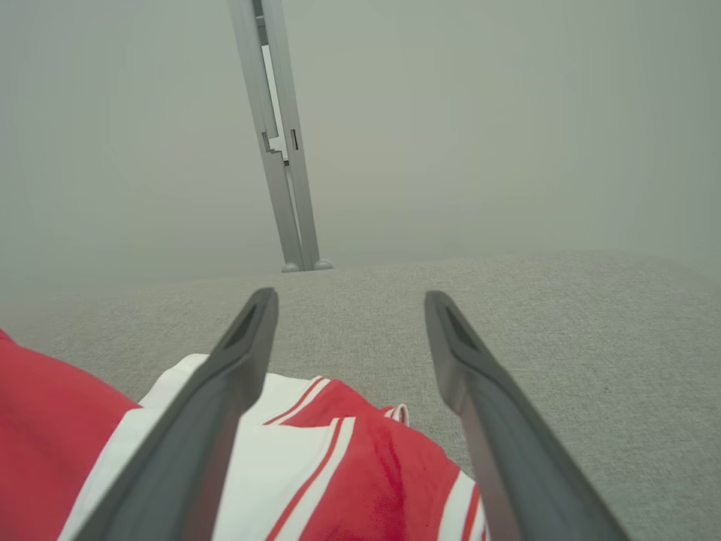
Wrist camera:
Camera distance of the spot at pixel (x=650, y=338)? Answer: ~295 mm
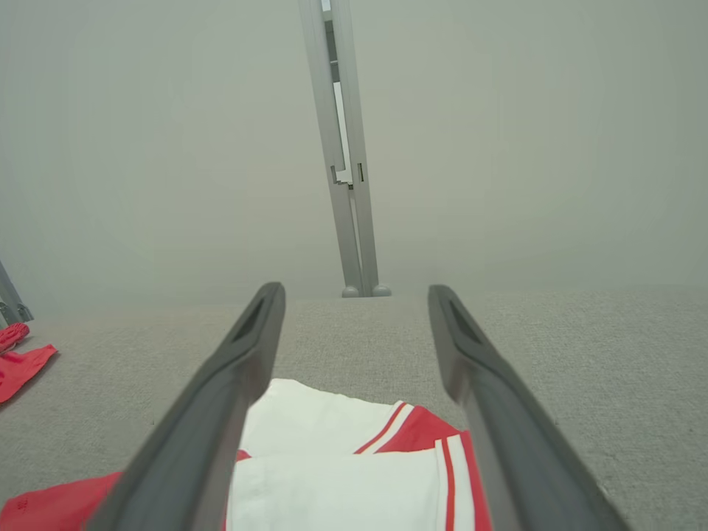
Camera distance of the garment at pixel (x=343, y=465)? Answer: ~205 mm
